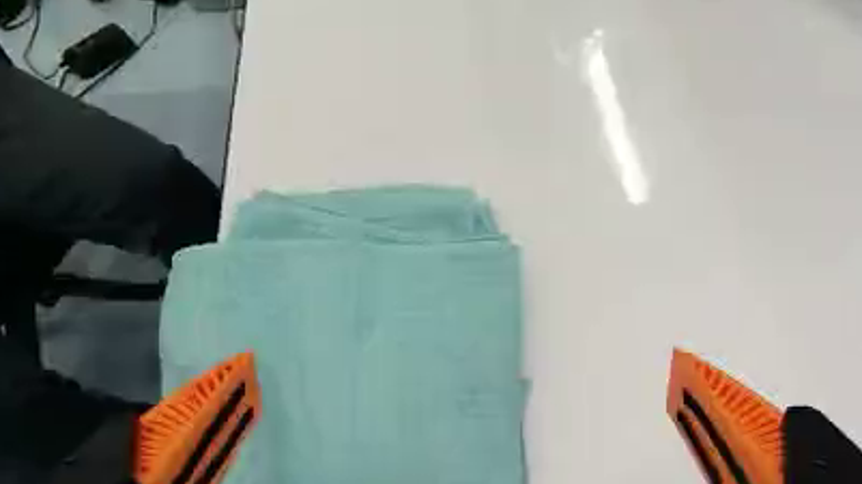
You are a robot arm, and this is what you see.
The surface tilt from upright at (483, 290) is 87°.
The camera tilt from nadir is 30°.
